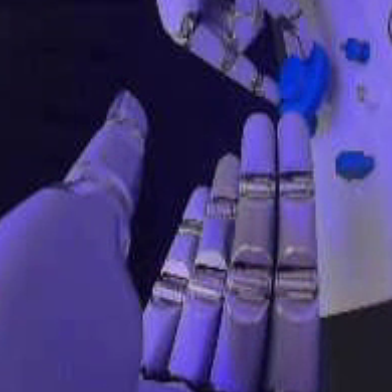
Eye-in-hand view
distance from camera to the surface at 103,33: 39.0 inches
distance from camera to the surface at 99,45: 38.2 inches
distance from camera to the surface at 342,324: 9.6 inches
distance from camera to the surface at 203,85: 35.6 inches
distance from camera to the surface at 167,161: 31.5 inches
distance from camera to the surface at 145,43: 38.1 inches
